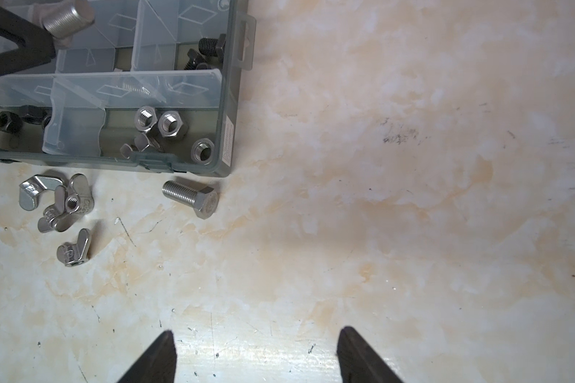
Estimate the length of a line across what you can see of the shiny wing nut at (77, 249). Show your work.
True size ≈ 3.6 cm
Endpoints: (61, 262), (90, 240)
Apparent size = √((90 − 61)² + (262 − 240)²) = 36 px
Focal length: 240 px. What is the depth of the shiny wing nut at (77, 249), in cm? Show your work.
Distance from the camera = focal length × true size ÷ apparent size = 240 × 3.6 ÷ 36 = 24.0 cm
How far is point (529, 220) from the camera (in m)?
0.182
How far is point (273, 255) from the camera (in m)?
0.215
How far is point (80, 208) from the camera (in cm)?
24.3
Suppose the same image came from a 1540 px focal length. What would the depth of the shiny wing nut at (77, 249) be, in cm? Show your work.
Distance from the camera = focal length × true size ÷ apparent size = 1540 × 3.6 ÷ 36 = 154.0 cm
